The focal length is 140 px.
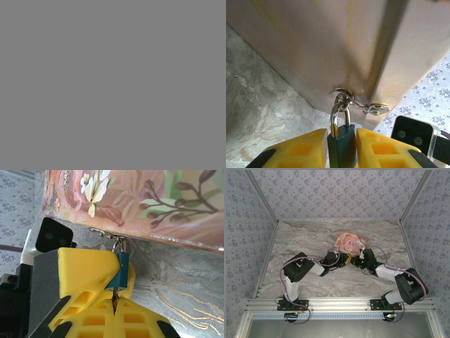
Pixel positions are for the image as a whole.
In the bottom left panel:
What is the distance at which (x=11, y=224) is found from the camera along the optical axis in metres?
0.625

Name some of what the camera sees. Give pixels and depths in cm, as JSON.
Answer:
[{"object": "key", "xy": [114, 298], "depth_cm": 9.0}]

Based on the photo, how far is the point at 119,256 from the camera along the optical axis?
0.299ft

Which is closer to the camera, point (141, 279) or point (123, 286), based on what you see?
point (123, 286)

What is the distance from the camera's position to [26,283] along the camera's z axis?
11.4 centimetres

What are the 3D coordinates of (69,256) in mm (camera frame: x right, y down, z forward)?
(-27, 1, 85)

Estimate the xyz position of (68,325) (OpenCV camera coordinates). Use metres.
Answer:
(-0.020, 0.032, 0.062)

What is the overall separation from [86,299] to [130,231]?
5.3 centimetres

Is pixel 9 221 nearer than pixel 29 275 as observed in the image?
No

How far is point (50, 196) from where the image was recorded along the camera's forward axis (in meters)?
0.147

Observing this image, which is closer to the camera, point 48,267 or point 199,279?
point 48,267

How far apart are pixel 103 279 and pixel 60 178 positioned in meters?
0.104

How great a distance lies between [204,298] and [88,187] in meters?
0.124

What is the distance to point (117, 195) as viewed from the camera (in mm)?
72

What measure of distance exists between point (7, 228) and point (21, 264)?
64.6 cm

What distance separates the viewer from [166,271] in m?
0.138

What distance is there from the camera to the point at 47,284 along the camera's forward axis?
0.084m

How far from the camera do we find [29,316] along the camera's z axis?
85 mm
